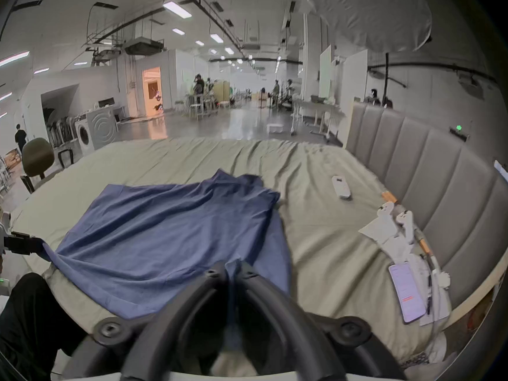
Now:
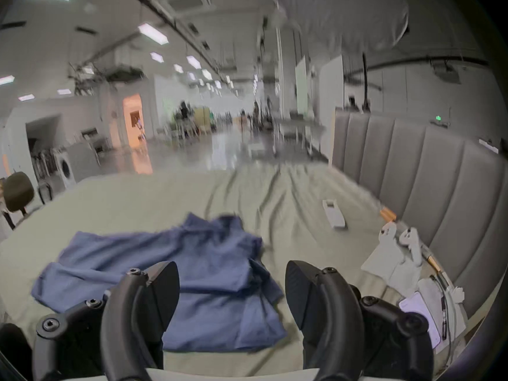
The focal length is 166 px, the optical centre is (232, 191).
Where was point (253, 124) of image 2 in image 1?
[272, 102]
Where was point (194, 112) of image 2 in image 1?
[214, 86]
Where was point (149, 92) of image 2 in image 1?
[168, 64]
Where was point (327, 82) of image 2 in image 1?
[351, 71]
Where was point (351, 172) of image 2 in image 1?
[361, 157]
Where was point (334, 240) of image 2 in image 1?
[339, 206]
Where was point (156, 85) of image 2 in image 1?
[176, 58]
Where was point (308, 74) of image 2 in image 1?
[333, 62]
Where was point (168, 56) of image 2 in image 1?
[190, 32]
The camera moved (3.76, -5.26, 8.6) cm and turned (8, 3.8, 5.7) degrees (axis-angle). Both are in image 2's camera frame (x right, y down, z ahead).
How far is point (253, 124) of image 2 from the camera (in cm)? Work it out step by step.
Match in image 1: (272, 102)
Lens distortion: too large to triangulate
Estimated depth ≈ 712.2 cm
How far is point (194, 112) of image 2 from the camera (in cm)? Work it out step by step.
Match in image 1: (214, 86)
Lens distortion: too large to triangulate
Estimated depth ≈ 662.9 cm
